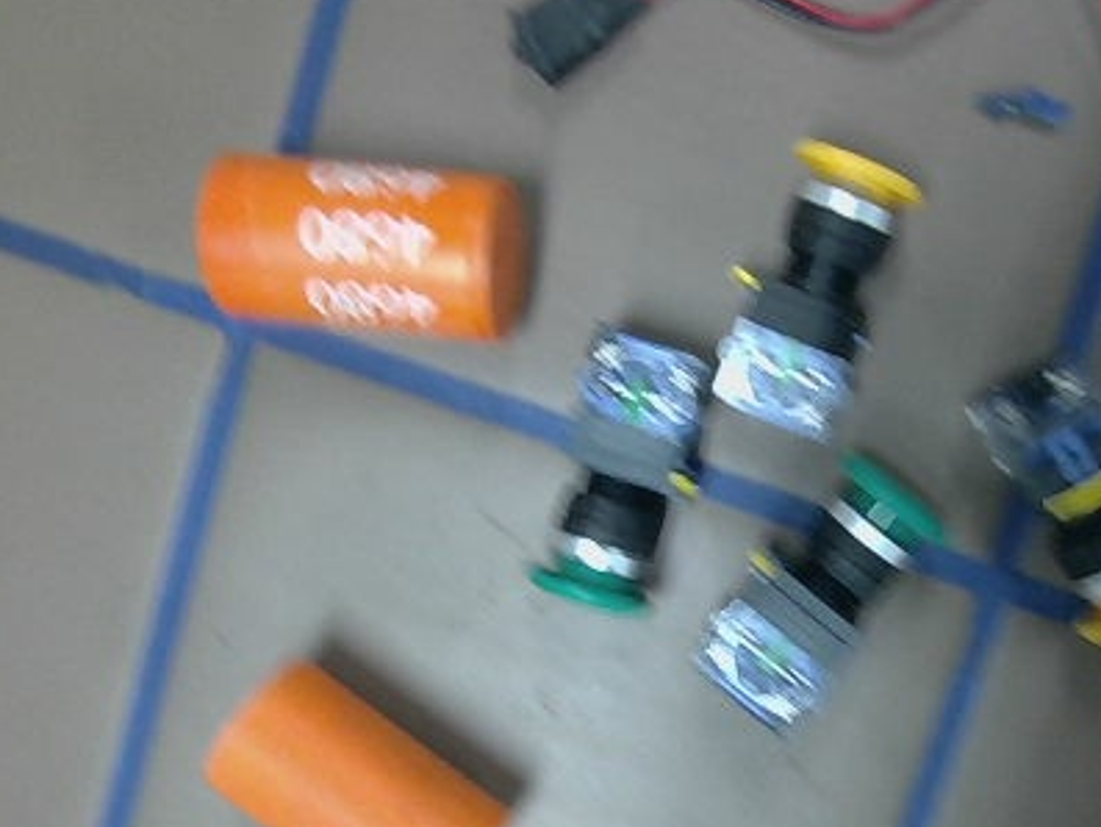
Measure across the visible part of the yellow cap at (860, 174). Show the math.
True span ≈ 3.7 cm
Opposite edges: (798, 150), (919, 198)
Apparent span = √((919 − 798)² + (198 − 150)²) = 130 px
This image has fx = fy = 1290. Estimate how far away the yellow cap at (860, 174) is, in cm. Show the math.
Distance from the camera = focal length × true span / apparent span = 1290 × 3.7 / 130 = 36.7 cm
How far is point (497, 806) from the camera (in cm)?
39.1
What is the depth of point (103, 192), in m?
0.39
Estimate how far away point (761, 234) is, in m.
0.38
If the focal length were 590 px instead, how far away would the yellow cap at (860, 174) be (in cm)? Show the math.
Distance from the camera = focal length × true span / apparent span = 590 × 3.7 / 130 = 16.8 cm
